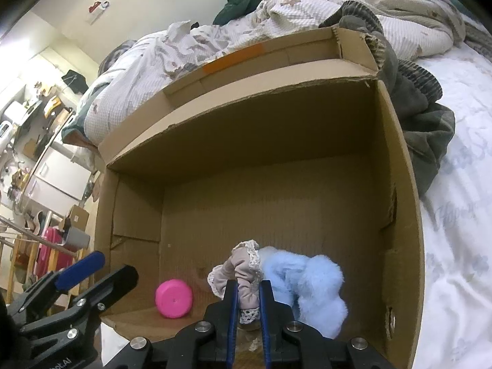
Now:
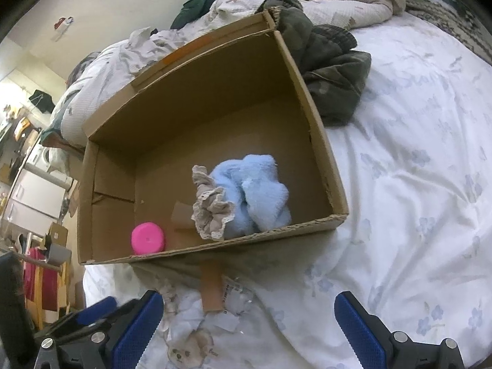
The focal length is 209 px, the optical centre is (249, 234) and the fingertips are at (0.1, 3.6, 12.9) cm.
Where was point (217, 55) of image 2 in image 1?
[288, 94]
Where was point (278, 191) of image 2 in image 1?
[338, 315]
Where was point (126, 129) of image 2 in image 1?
[153, 162]
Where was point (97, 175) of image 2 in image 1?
[117, 213]
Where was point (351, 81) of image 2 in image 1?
[436, 153]
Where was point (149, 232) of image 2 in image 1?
[176, 293]
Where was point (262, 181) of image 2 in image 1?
[324, 305]
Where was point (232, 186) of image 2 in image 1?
[284, 290]
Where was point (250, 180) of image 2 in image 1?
[311, 303]
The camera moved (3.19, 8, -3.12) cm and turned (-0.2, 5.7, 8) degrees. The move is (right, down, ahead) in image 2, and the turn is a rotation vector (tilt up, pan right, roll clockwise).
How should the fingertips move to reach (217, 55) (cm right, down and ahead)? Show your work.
In image 1: (288, 94)
Lens distortion: too large to triangulate
Estimated depth ≈ 14.4 cm
Right of the camera ≈ -3.2 cm
Down from the camera ≈ -17.2 cm
From the fingertips = (right, down, depth) - fingertips = (-3.2, -17.2, 14.4) - (0.1, 3.6, 12.9) = (-3.3, -20.8, 1.5) cm
Between the fingers? no
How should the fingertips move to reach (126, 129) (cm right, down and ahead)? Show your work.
In image 1: (153, 162)
Lens distortion: too large to triangulate
Estimated depth ≈ 22.3 cm
Right of the camera ≈ -16.8 cm
Down from the camera ≈ -14.2 cm
From the fingertips = (right, down, depth) - fingertips = (-16.8, -14.2, 22.3) - (0.1, 3.6, 12.9) = (-16.9, -17.8, 9.4) cm
Between the fingers? no
